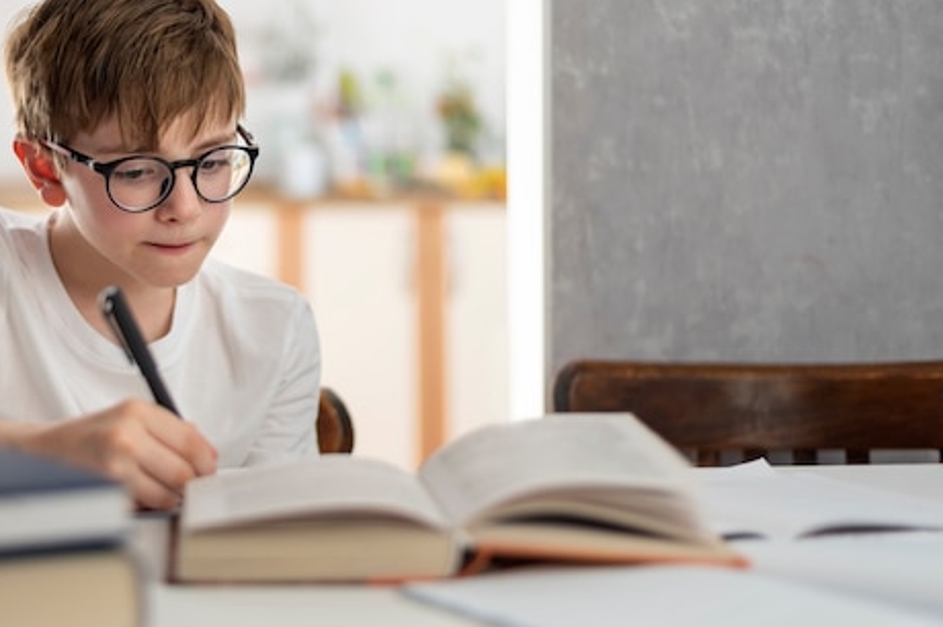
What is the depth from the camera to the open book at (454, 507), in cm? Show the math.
Edges: (178, 514), (695, 489)
Physical size across the view ≈ 31.4 cm
Apparent size = √((695 - 178)² + (514 - 489)²) = 518 px
Focal length ≈ 2590 px
Depth = focal length · physical size / apparent size = 2590 · 31.4 / 518 = 157.0 cm
